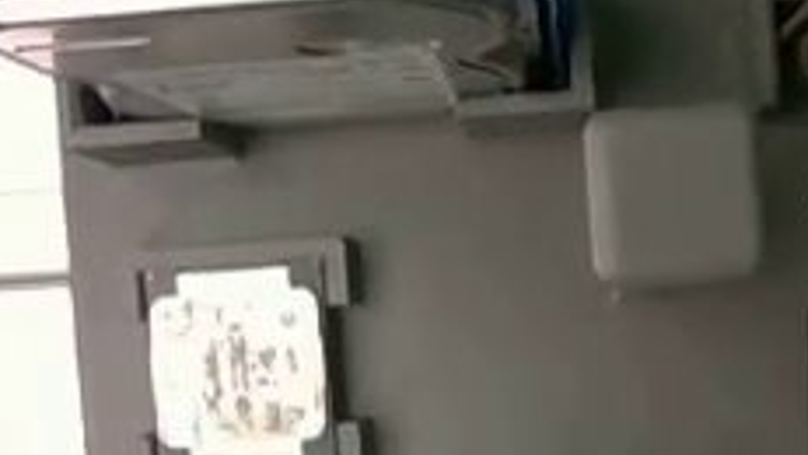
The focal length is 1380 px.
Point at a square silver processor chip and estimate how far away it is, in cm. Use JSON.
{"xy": [236, 334], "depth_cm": 34.5}
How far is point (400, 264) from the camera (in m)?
0.36
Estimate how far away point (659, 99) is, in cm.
35.9
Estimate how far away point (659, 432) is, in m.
0.36
